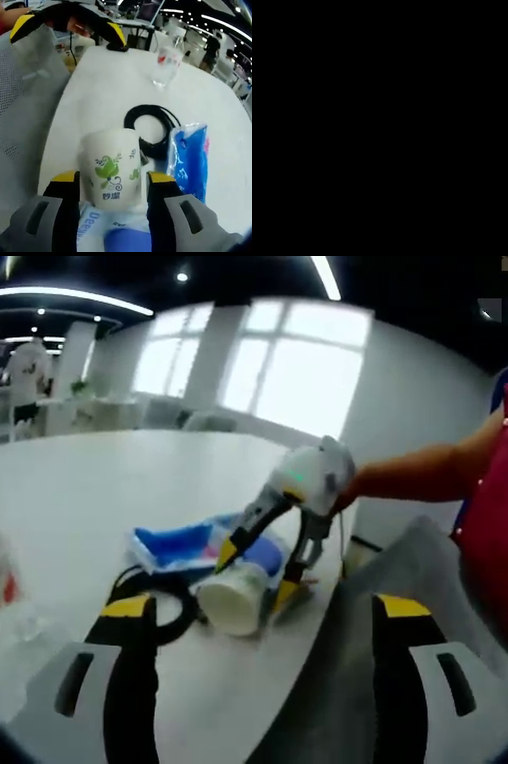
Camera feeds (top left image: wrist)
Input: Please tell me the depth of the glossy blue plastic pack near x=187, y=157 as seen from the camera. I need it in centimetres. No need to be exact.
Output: Roughly 15 centimetres.
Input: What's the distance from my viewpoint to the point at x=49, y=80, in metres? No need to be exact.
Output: Roughly 0.19 metres.
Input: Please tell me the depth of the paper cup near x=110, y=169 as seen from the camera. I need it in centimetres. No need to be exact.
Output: Roughly 9 centimetres.
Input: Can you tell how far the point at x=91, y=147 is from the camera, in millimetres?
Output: Roughly 106 millimetres.
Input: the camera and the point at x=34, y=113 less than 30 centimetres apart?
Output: Yes.
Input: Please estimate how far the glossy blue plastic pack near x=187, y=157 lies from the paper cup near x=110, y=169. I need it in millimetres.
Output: Roughly 121 millimetres.
